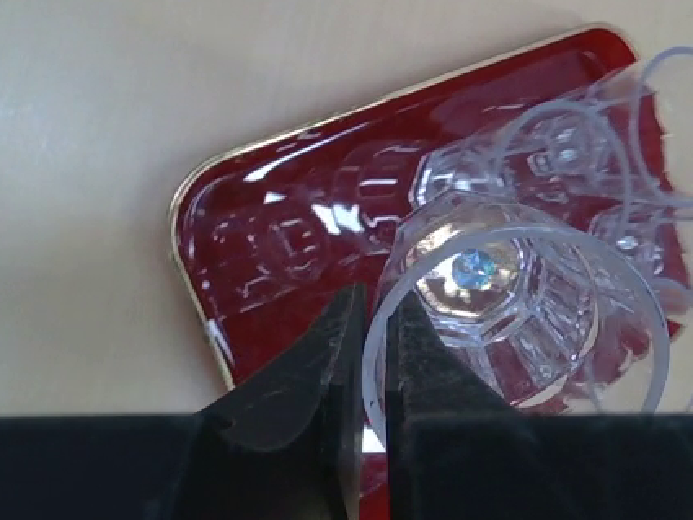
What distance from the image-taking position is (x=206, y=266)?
0.23 m

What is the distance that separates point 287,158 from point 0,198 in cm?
9.5

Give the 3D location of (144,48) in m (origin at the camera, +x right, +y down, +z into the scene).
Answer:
(-0.070, -0.074, 0.226)

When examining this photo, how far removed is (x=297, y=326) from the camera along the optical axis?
253 millimetres

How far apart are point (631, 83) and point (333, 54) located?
6.17 inches

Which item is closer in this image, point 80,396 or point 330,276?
point 80,396

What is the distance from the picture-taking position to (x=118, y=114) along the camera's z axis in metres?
0.23

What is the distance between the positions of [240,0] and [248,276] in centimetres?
10.3

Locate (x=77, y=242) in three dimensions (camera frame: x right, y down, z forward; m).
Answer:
(-0.090, -0.006, 0.223)

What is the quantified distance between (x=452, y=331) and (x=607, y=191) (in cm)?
15.9

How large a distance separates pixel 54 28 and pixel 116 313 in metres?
0.10

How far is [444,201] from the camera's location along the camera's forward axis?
0.28m

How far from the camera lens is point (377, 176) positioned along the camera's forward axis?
0.26m

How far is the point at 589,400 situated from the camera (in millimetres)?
210

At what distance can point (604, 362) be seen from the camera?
0.684 feet

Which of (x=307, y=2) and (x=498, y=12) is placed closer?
(x=307, y=2)

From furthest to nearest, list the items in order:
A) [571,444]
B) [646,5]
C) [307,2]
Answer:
[646,5] → [307,2] → [571,444]

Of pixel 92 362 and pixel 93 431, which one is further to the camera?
pixel 92 362

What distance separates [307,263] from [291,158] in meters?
0.04

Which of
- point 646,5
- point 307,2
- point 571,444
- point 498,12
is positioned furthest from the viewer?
point 646,5

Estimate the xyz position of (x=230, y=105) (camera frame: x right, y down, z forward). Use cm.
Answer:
(-4.3, -5.8, 23.9)

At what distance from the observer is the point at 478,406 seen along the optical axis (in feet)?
0.26

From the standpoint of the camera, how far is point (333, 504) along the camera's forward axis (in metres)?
0.08
